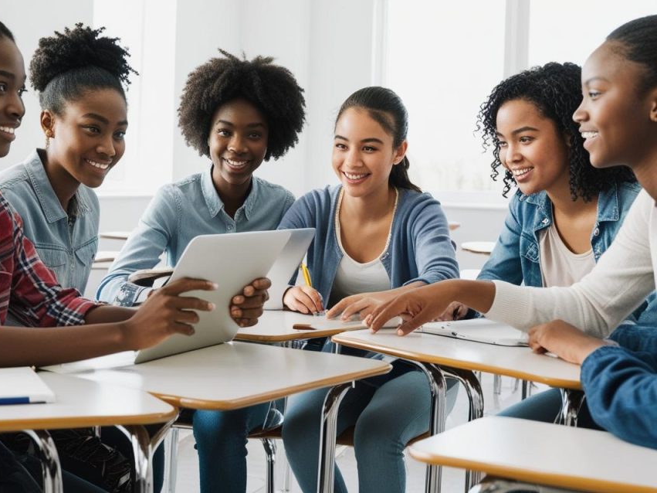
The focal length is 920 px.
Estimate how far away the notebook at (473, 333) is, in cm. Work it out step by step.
Endpoints: (422, 325), (527, 341)
Physical size ≈ 24.8 cm
Apparent size = √((527 − 422)² + (341 − 325)²) = 106 px
Distance = focal length × physical size ÷ apparent size = 920 × 24.8 ÷ 106 = 215.2 cm
